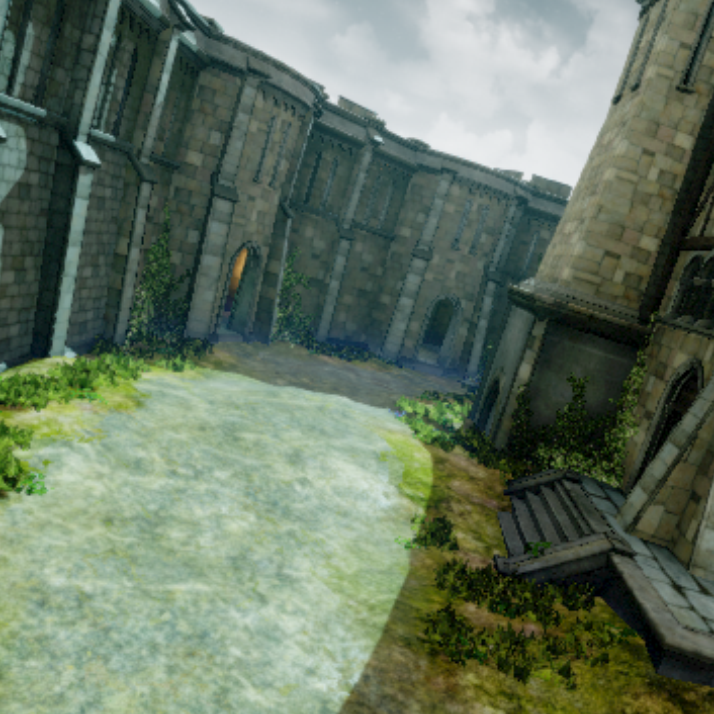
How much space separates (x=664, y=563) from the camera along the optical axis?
475 inches

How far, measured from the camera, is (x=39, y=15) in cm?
1320

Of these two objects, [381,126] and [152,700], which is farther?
[381,126]

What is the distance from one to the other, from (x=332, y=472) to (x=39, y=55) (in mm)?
10743

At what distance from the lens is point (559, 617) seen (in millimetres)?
10801

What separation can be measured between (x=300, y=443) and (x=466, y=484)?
4.21m

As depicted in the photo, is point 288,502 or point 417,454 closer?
point 288,502

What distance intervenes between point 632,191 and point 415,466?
9.51 m

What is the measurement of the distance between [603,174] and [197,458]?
13.3 metres

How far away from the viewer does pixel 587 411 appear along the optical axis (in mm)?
17881

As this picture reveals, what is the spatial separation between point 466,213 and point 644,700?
2595 centimetres

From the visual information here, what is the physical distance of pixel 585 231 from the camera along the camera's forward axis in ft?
57.4

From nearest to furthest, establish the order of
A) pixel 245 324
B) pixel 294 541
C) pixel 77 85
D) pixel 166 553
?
pixel 166 553 → pixel 294 541 → pixel 77 85 → pixel 245 324

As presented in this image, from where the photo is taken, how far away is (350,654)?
8.84 metres

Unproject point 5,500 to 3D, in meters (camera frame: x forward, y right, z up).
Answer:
(9.44, -4.98, -2.02)

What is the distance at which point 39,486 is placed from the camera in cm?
1008

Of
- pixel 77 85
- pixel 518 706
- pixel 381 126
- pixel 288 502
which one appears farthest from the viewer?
pixel 381 126

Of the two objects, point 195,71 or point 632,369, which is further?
point 195,71

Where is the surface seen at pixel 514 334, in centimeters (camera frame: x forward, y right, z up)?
(2009, 497, 72)

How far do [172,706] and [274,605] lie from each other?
94.2 inches

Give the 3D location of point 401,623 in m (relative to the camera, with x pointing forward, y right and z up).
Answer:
(9.77, 0.68, -3.97)

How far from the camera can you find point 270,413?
16.4m

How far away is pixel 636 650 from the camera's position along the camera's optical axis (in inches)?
391
